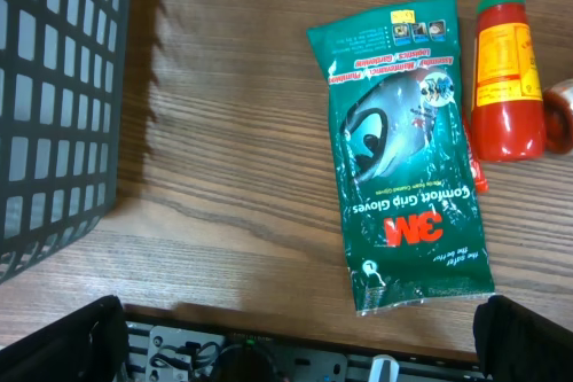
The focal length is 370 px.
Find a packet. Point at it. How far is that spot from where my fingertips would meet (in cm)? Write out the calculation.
Where the fingertips would meet: pixel (303, 315), depth ≈ 9.5 cm
Packet: pixel (386, 51), depth ≈ 34.0 cm
Ahead = object depth − fingertip depth = 34.0 − 9.5 = 24.5 cm
Right of the fingertips ≈ 7.4 cm
Down from the fingertips ≈ -15.5 cm
Distance = √(ahead² + right² + down²) = √(24.5² + 7.4² + (-15.5)²) = 29.9 cm
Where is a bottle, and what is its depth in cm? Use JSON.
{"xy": [508, 122], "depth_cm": 32.4}
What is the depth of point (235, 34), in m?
0.38
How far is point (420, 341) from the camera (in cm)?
39.2
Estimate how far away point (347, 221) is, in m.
0.38
